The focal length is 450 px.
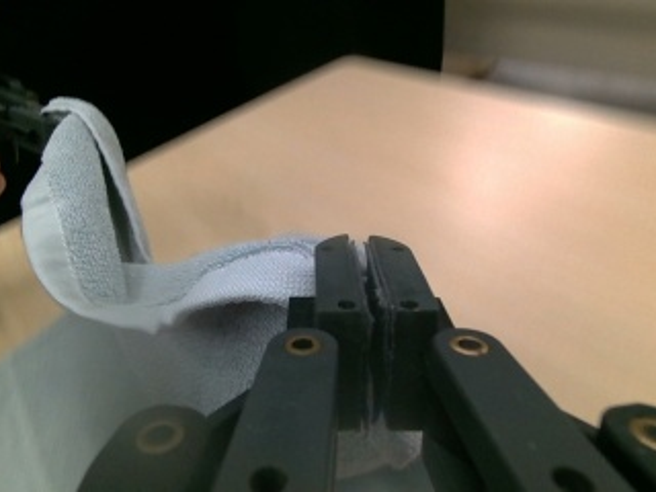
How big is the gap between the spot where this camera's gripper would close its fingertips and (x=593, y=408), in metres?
0.212

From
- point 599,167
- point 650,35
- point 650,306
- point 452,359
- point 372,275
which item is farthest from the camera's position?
point 650,35

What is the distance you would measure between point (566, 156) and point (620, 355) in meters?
0.225

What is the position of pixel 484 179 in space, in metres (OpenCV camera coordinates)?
(0.148, -0.063, 0.423)

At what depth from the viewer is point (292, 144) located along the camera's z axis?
21.88 inches

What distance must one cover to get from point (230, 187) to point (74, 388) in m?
0.267

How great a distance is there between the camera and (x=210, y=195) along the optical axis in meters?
0.503

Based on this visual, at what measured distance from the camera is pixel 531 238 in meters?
0.354

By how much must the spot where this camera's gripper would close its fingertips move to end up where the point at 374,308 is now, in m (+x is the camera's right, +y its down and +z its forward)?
(0.002, 0.006, -0.026)

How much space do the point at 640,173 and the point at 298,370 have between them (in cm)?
43.2

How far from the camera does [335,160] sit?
19.85 inches

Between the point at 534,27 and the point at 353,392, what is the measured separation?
1695 mm

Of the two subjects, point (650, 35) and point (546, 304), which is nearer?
point (546, 304)

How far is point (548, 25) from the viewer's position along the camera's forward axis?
1415mm

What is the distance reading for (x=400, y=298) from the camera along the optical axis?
0.266ft

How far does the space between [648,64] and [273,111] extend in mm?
1225

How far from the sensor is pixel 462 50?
1683 millimetres

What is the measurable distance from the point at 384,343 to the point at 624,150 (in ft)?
1.442

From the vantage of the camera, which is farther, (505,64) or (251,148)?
(505,64)

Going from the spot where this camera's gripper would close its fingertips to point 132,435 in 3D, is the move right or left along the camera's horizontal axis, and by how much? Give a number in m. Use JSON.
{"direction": "left", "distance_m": 0.031}

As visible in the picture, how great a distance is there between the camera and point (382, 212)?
417mm

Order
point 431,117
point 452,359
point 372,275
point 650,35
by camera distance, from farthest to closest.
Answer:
point 650,35 > point 431,117 > point 372,275 > point 452,359

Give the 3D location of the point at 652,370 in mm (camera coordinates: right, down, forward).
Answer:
(186, 71, 258)

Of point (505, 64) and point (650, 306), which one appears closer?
point (650, 306)

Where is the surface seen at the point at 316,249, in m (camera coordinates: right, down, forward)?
(-0.003, 0.001, 0.103)

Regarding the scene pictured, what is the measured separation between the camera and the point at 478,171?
0.435 m

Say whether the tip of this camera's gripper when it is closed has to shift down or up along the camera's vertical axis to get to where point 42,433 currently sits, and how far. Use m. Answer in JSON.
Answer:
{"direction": "down", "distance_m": 0.119}
